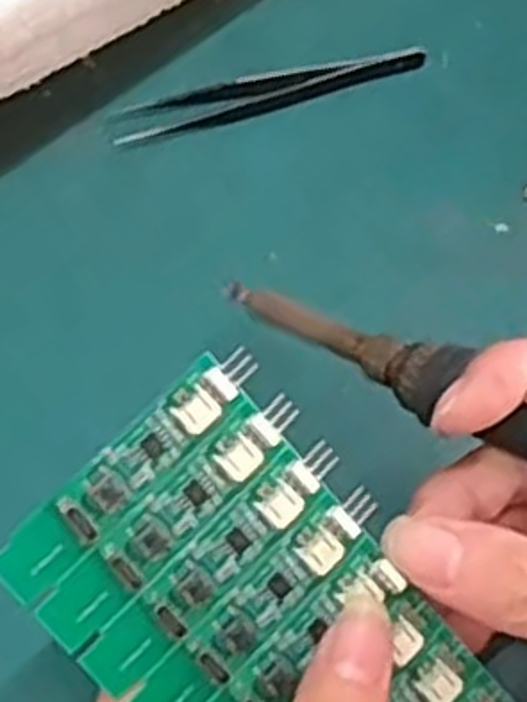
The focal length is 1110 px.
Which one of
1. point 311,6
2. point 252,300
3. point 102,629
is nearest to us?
point 102,629

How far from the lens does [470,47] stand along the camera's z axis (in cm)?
41.0

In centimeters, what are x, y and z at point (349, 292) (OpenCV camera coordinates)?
(2.9, -2.0, 36.9)

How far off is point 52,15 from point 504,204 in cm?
16.6

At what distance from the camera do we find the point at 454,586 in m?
0.249

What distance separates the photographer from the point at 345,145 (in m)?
0.394

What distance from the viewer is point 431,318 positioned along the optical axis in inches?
14.32

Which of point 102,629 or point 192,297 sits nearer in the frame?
point 102,629

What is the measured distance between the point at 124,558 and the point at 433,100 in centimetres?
23.0

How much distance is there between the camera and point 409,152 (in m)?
0.394

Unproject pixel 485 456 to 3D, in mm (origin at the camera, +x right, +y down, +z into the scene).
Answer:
(55, 26, 279)

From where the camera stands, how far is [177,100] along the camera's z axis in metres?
0.390

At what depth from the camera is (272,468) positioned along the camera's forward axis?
25.0 cm

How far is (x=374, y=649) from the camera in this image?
247 mm

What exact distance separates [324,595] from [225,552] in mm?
25

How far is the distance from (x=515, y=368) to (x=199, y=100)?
18.0cm

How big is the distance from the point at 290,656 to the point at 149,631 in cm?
3.2

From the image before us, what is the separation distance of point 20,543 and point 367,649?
77 millimetres

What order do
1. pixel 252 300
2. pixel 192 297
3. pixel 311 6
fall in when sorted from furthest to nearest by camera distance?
pixel 311 6 > pixel 192 297 > pixel 252 300

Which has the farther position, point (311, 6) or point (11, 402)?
point (311, 6)

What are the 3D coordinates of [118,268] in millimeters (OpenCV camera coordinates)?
(-48, -28, 368)

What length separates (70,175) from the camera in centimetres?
37.8

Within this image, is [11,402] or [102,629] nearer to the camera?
[102,629]
